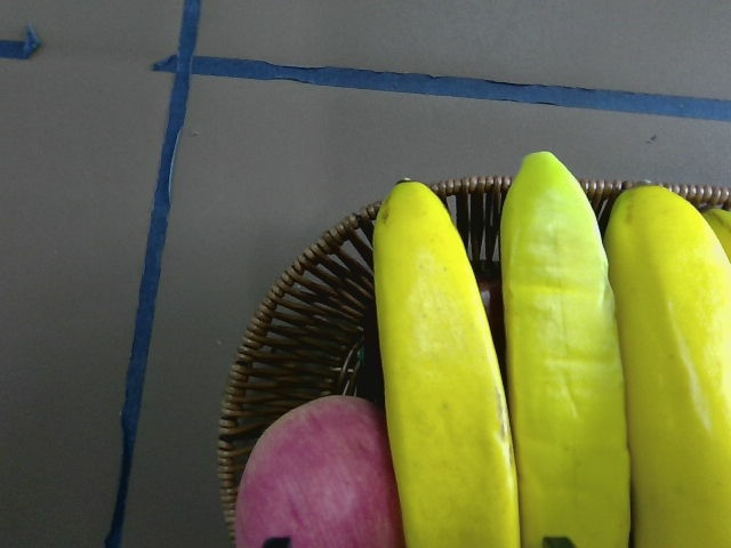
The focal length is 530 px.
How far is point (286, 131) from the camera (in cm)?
27.8
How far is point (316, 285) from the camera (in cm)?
23.4
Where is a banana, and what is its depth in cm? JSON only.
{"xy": [442, 383], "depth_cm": 16.3}
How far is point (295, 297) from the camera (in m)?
0.238
